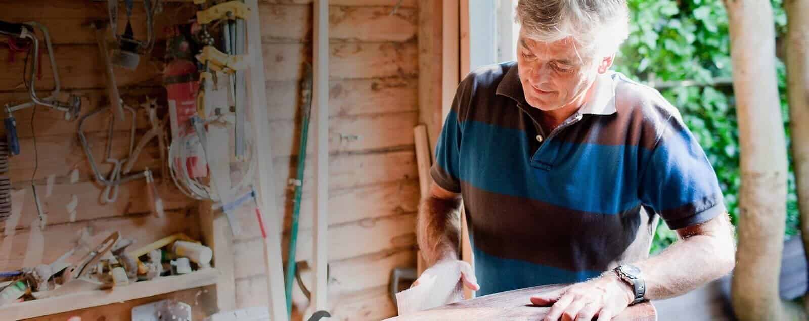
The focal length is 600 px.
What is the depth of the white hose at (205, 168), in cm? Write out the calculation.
Edge pixels: (196, 116), (196, 199)
True size parallel to the image plane ≈ 24.3 cm
Size in pixels = 199 - 116 = 83 px
Distance from the camera = focal length * true size / size in pixels = 600 * 24.3 / 83 = 175.7 cm
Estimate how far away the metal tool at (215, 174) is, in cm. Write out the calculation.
Edge pixels: (202, 118), (234, 234)
True size parallel to the image plane ≈ 35.9 cm
Size in pixels = sqrt((234 - 202)^2 + (234 - 118)^2) = 120 px
Distance from the camera = focal length * true size / size in pixels = 600 * 35.9 / 120 = 179.5 cm
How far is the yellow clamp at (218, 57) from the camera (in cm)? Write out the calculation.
Edge pixels: (197, 54), (245, 67)
True size parallel to the image plane ≈ 14.0 cm
Size in pixels = sqrt((245 - 197)^2 + (67 - 54)^2) = 50 px
Distance from the camera = focal length * true size / size in pixels = 600 * 14.0 / 50 = 168.0 cm
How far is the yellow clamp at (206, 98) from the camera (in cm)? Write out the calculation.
Edge pixels: (206, 71), (204, 120)
True size parallel to the image plane ≈ 13.7 cm
Size in pixels = sqrt((206 - 204)^2 + (120 - 71)^2) = 49 px
Distance from the camera = focal length * true size / size in pixels = 600 * 13.7 / 49 = 167.8 cm
